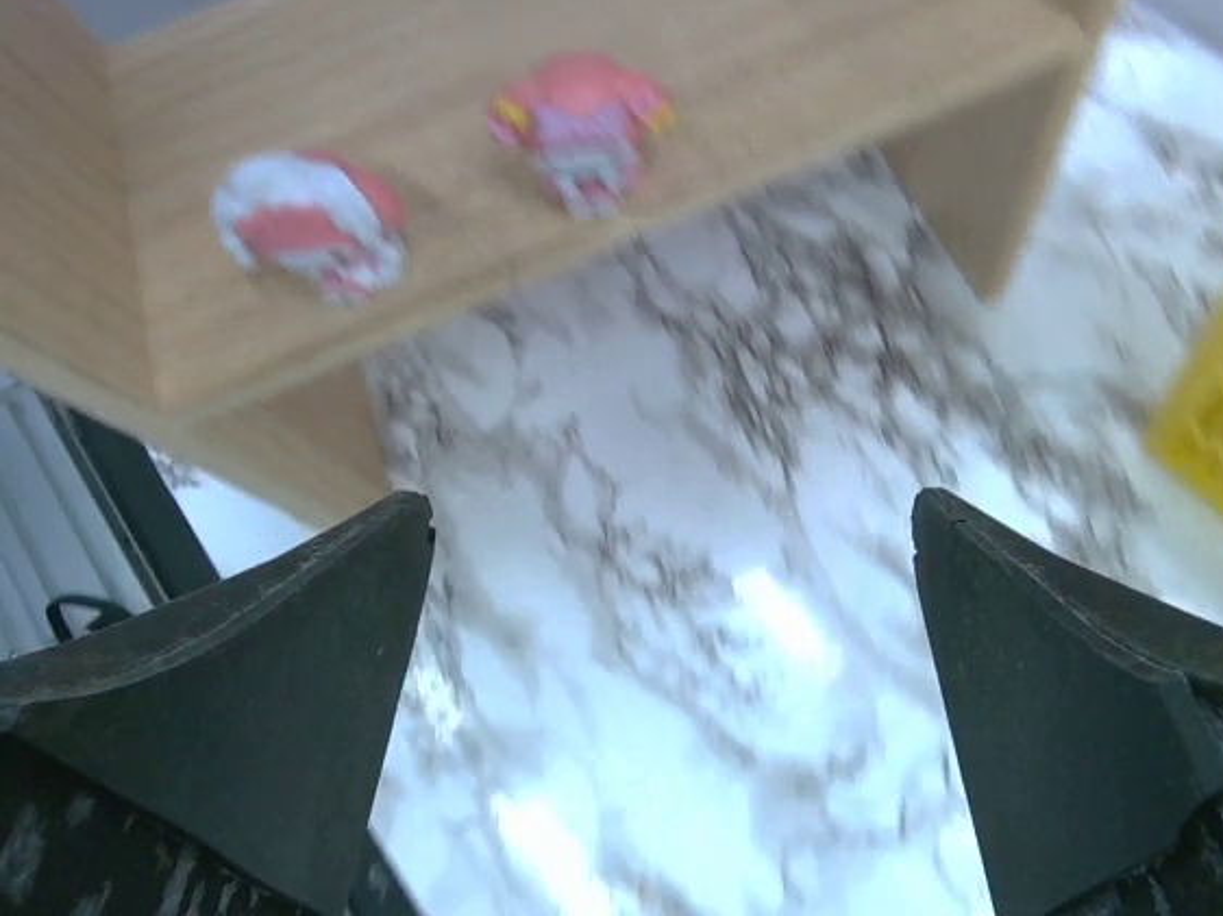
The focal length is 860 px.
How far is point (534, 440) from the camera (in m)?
0.518
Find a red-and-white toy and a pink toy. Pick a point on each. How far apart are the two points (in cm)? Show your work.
Red-and-white toy: pixel (312, 223), depth: about 26.7 cm
Pink toy: pixel (582, 122), depth: about 26.8 cm
Gap in the image plane: about 9.1 cm
Depth gap = 26.8 - 26.7 = 0.1 cm
Total distance = sqrt(gap in the image plane^2 + depth gap^2) = sqrt(9.1^2 + 0.1^2) = 9.1 cm
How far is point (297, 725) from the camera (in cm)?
9.9
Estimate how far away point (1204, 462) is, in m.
0.425
